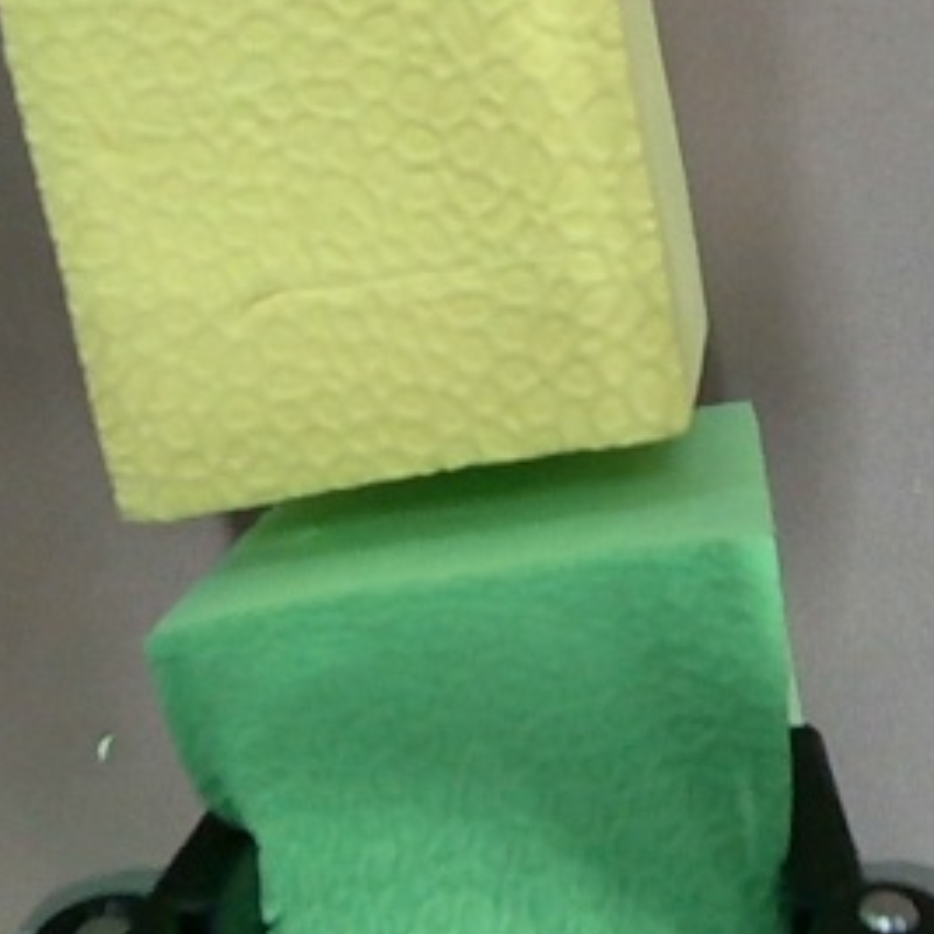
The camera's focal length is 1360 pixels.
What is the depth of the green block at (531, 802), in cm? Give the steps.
True size ≈ 5.2 cm
Opposite edges: (264, 857), (785, 750)
Size in the image = √((785 - 264)² + (857 - 750)²) = 532 px
Depth = focal length · true size / size in the image = 1360 · 5.2 / 532 = 13.3 cm
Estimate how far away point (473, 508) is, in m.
0.148
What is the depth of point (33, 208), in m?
0.199
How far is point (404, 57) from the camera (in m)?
0.132
